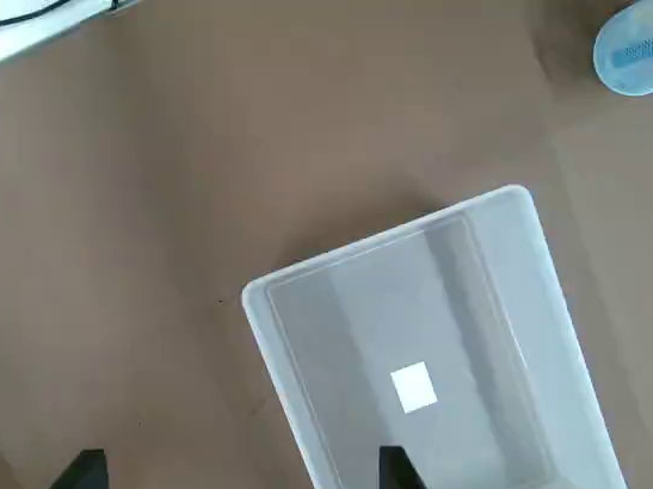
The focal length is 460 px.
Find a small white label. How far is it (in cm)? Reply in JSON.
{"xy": [414, 388], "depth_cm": 47.0}
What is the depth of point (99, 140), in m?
0.458
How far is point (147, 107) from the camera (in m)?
0.455
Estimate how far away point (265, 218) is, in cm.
46.1
